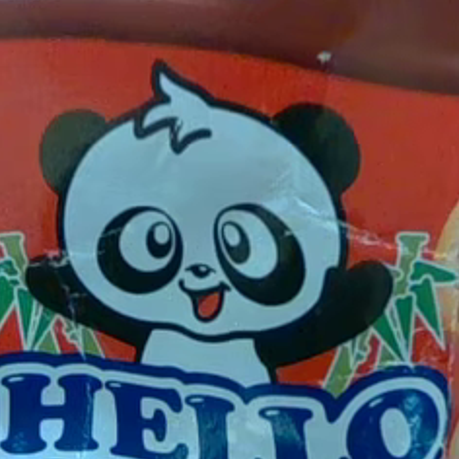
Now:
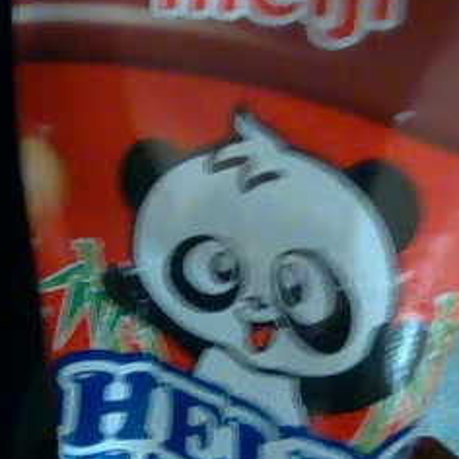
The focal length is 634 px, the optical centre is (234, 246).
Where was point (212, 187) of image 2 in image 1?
moved
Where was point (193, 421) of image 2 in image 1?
moved
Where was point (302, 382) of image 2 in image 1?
moved
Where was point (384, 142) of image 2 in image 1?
moved
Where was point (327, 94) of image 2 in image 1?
moved
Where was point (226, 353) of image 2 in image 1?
moved
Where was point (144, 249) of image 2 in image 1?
moved
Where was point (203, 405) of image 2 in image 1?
moved
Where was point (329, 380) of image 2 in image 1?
moved
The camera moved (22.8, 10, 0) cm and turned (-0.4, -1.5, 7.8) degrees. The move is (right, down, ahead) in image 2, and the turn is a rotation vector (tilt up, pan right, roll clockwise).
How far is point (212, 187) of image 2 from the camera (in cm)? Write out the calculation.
In image 1: it moved, so can't triangulate
Estimated depth ~ 6.5 cm
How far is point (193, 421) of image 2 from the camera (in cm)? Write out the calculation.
In image 1: it moved, so can't triangulate
Estimated depth ~ 7.1 cm
